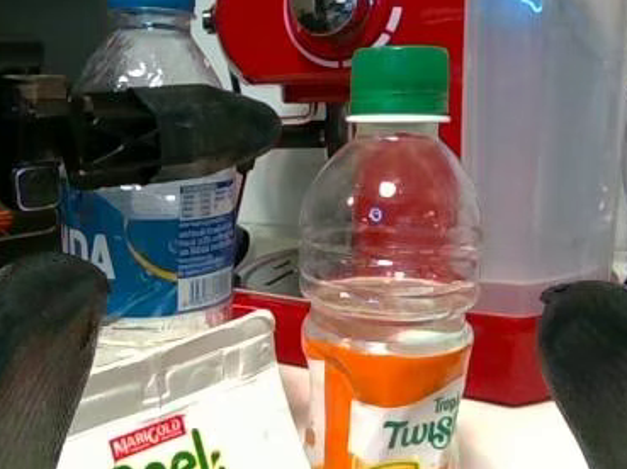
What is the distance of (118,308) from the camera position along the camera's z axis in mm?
231

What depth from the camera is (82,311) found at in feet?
0.289

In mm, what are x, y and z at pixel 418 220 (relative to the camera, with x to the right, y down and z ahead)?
(31, -4, 209)

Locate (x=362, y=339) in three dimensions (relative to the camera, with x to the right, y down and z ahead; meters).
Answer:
(0.014, 0.031, 0.204)

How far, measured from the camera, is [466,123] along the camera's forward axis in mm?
390

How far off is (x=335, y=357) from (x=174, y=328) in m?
0.063

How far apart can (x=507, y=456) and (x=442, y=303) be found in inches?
6.96

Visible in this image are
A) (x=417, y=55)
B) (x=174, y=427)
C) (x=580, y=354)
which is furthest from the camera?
(x=417, y=55)

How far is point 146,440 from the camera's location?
164mm

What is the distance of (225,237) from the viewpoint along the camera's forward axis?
25.4cm

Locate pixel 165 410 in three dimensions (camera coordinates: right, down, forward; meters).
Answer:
(-0.036, 0.043, 0.167)

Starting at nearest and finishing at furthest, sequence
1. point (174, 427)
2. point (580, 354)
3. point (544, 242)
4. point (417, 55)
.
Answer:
point (580, 354), point (174, 427), point (417, 55), point (544, 242)

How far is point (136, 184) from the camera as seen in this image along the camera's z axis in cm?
21.8

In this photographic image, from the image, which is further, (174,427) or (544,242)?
(544,242)

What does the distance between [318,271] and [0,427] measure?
0.505 feet

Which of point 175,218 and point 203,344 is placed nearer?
point 203,344

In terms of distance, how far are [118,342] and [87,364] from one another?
143 mm

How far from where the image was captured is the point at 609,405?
0.279 feet

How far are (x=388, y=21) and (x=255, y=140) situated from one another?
0.185 metres

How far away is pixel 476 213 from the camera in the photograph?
0.230 metres

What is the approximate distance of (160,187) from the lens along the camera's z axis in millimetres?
224

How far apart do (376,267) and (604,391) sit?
0.121m

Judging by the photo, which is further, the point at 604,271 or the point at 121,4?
the point at 604,271
